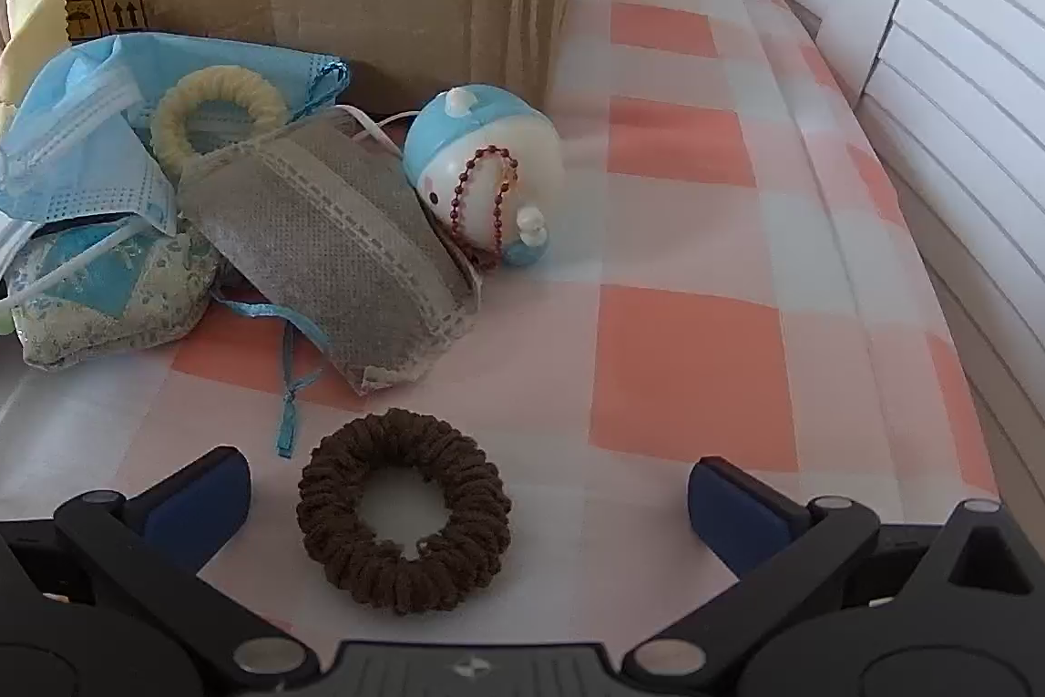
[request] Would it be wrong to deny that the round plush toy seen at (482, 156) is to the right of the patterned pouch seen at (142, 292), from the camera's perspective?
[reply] yes
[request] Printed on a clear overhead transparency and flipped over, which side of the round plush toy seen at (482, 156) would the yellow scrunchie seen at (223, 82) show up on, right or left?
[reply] right
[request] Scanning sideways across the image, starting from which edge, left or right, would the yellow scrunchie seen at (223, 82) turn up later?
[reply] right
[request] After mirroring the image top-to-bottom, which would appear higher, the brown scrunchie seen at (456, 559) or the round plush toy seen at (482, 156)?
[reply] the brown scrunchie
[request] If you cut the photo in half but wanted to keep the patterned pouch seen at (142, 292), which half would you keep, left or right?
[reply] left
